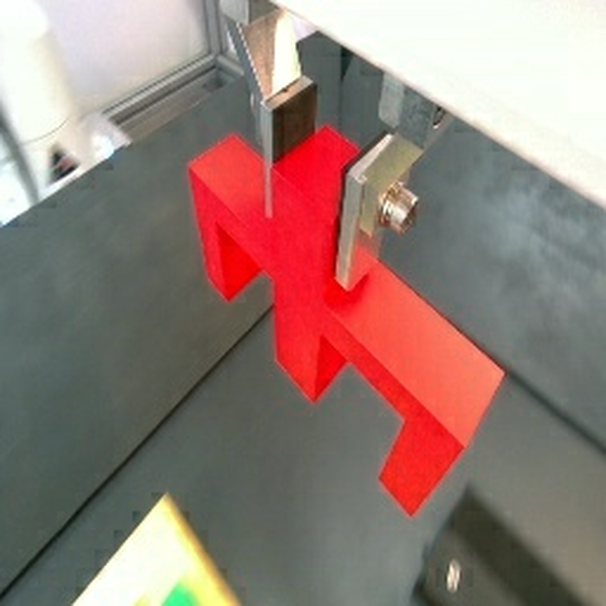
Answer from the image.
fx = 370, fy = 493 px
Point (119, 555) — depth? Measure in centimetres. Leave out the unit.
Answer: 30.3
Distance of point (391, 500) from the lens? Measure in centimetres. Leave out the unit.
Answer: 37.7
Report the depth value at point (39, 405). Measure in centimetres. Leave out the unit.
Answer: 34.7
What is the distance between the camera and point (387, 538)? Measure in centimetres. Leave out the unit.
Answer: 36.0
